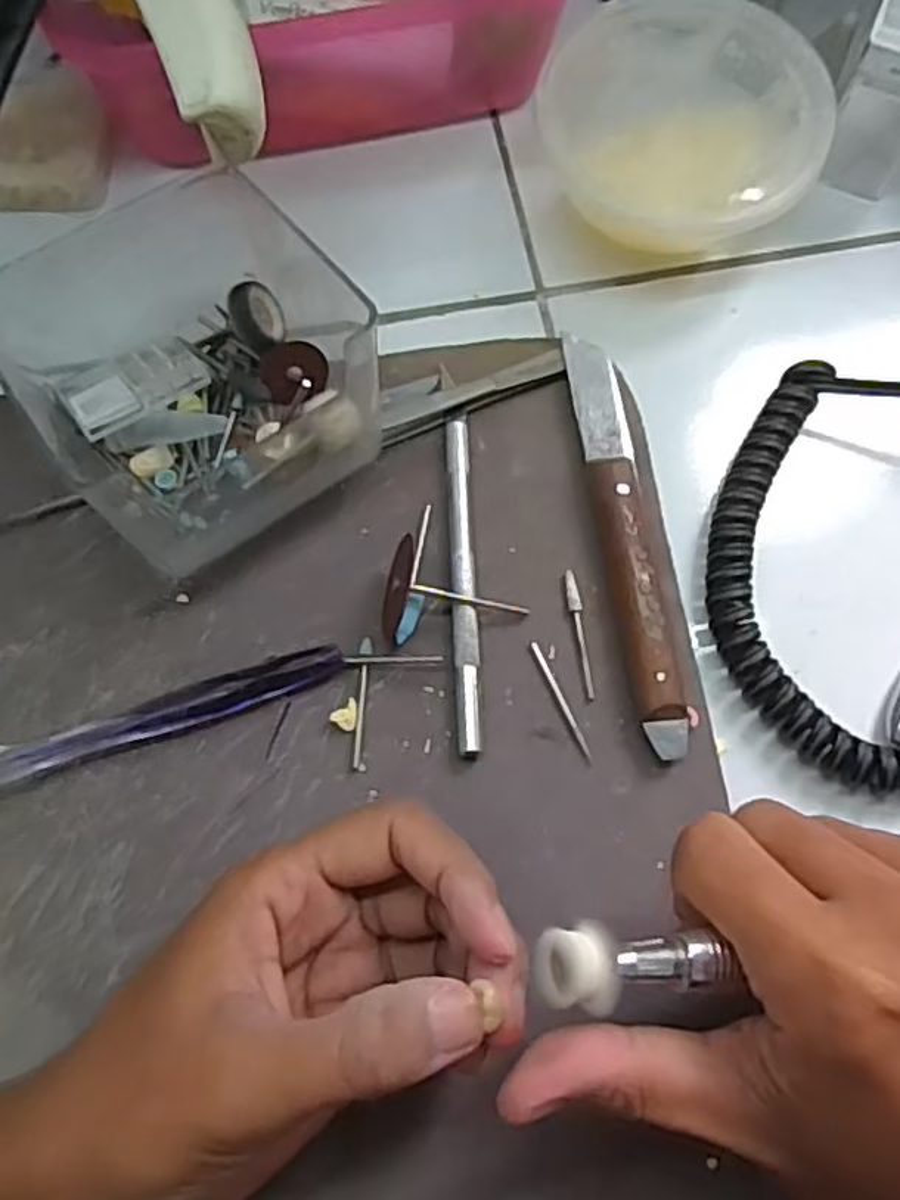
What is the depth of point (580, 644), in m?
0.29
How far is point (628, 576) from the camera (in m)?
0.29
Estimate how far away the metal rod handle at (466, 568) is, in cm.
29.3
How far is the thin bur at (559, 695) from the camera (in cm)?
28.3
